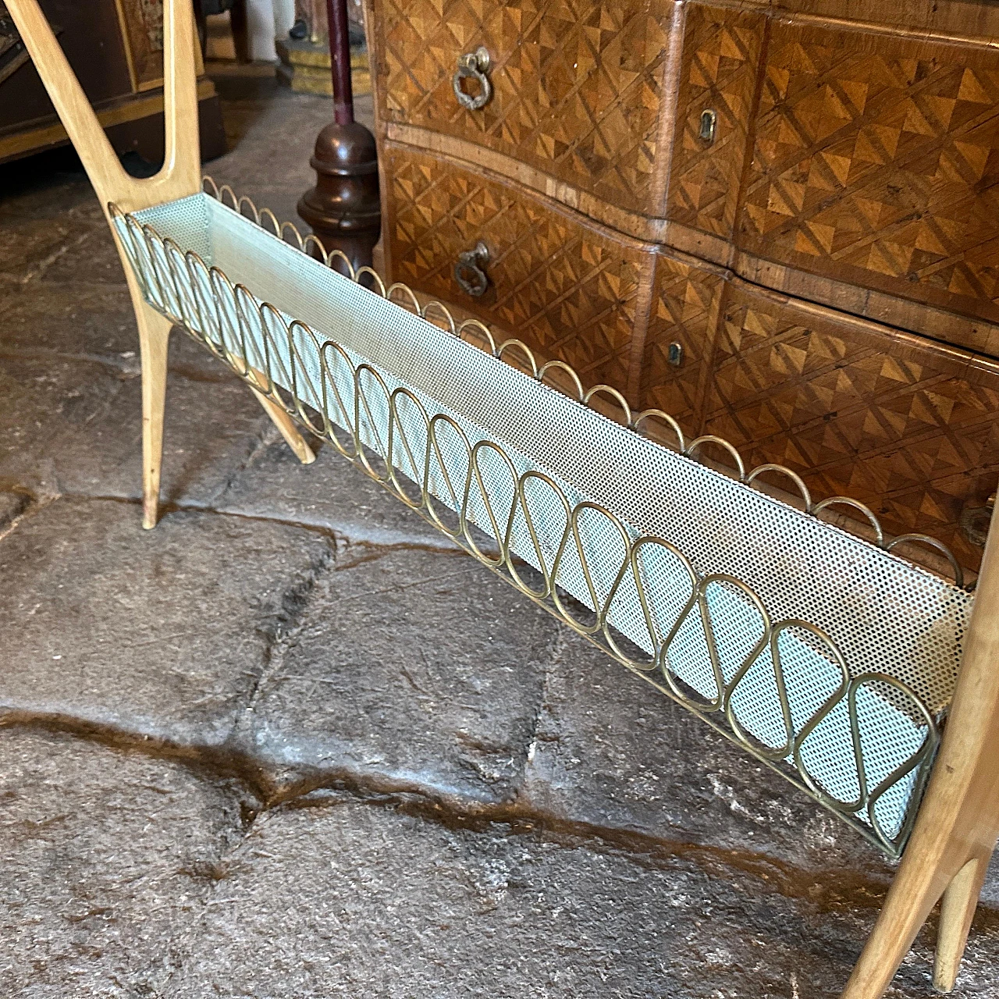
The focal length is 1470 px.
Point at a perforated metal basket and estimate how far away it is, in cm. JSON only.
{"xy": [591, 512], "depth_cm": 130.7}
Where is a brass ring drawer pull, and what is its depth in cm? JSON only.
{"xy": [477, 74], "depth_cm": 177.8}
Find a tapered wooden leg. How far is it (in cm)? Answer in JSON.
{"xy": [153, 405], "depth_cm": 176.2}
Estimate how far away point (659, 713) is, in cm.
159.7
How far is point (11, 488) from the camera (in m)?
1.937
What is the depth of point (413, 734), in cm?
157.1
